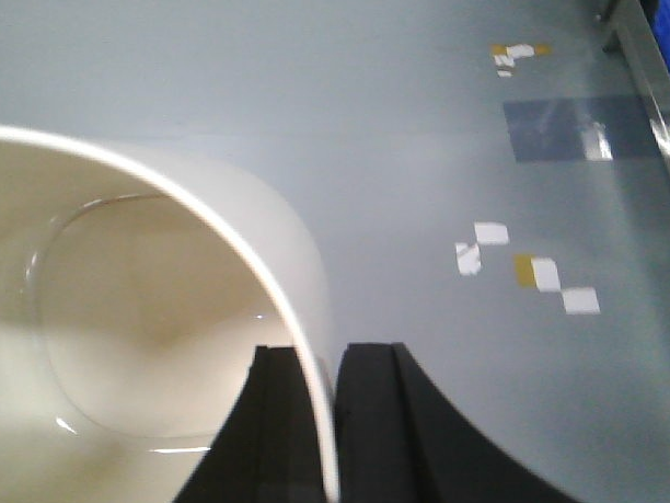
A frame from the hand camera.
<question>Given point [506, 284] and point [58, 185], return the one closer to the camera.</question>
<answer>point [58, 185]</answer>
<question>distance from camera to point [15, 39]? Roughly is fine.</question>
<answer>1.63 metres</answer>
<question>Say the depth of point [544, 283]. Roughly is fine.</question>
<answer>1.14 metres</answer>
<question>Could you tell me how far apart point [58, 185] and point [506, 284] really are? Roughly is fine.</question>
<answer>1.11 metres</answer>
